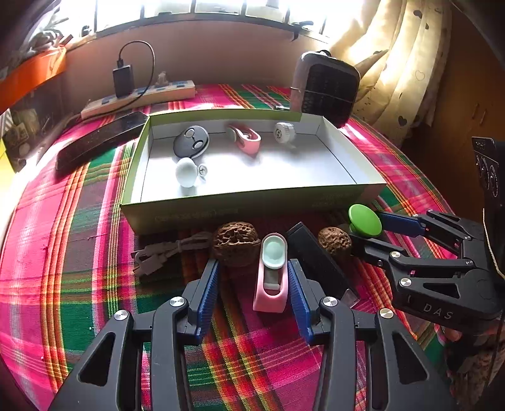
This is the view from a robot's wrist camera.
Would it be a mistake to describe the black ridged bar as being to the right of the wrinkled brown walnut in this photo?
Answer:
no
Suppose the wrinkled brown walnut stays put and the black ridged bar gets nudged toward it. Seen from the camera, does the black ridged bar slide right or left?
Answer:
left
